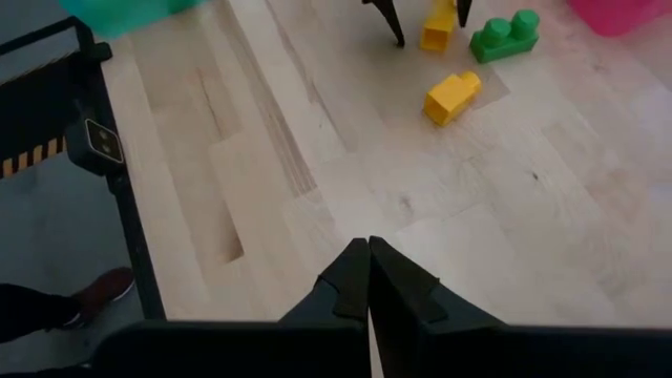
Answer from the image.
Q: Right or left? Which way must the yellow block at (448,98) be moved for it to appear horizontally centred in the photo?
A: Left
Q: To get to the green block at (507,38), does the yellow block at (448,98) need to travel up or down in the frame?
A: Up
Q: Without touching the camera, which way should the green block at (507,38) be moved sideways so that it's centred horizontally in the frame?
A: Left
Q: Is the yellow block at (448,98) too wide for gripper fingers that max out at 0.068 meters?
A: No
